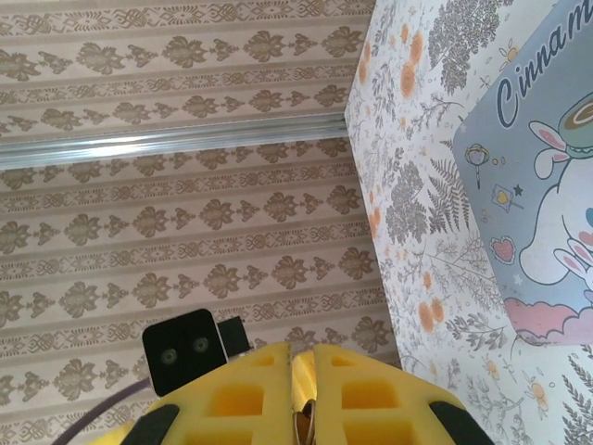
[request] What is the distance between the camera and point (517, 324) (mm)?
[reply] about 189 mm
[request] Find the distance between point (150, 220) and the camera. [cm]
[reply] about 74.7 cm
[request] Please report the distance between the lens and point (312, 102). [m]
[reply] about 0.779 m
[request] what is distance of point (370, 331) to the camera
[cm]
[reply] about 69.7 cm
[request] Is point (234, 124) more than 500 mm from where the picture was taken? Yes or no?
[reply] yes
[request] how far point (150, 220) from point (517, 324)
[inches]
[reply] about 27.7 in
